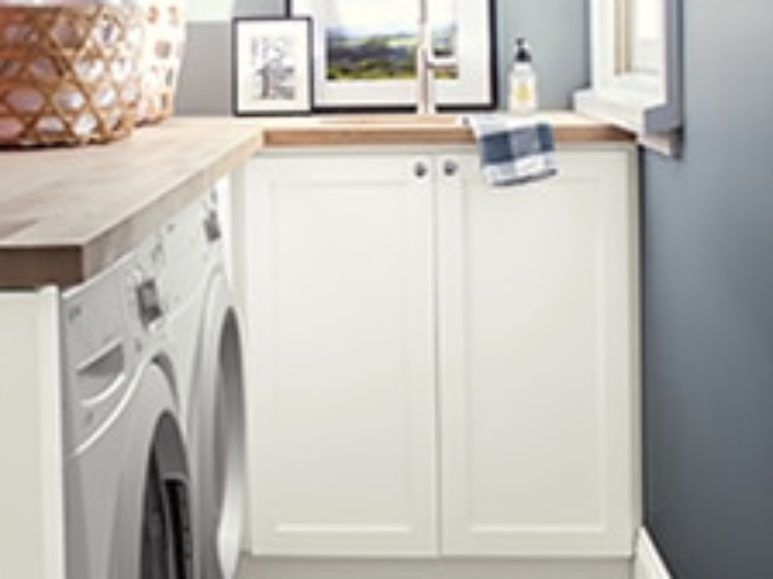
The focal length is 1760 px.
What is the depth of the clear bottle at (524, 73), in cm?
392.0
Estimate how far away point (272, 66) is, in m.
4.117
